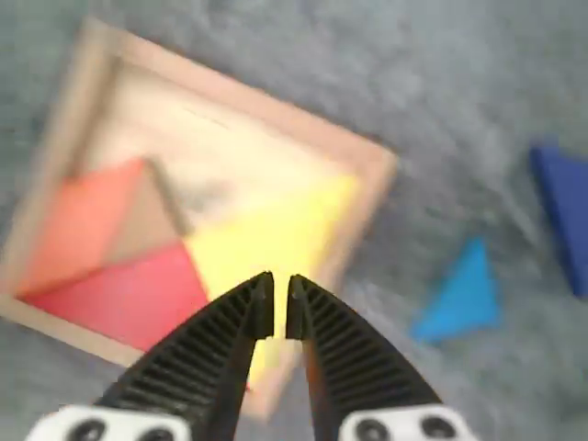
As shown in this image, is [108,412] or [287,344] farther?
[287,344]

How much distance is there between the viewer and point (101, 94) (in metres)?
0.15

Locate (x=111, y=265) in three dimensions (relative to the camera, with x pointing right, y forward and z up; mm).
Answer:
(-74, 160, -17)

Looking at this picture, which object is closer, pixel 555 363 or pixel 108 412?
pixel 108 412

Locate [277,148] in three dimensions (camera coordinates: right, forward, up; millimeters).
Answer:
(-10, 160, 28)

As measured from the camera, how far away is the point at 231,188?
0.16 m

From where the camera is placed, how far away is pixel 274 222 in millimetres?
158

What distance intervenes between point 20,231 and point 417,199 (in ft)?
0.51

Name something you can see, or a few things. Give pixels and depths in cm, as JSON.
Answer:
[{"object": "blue triangle", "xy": [461, 291], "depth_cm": 16.3}]

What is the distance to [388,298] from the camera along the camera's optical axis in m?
0.17

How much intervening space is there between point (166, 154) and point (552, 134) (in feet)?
0.49

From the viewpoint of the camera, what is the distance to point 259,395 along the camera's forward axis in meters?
0.17

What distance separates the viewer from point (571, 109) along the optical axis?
0.519 feet

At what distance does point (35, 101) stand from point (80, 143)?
0.03 metres

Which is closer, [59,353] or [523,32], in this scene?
[523,32]

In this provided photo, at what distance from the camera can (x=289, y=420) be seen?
0.18 meters

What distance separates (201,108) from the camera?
158 millimetres

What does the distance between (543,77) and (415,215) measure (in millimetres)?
70
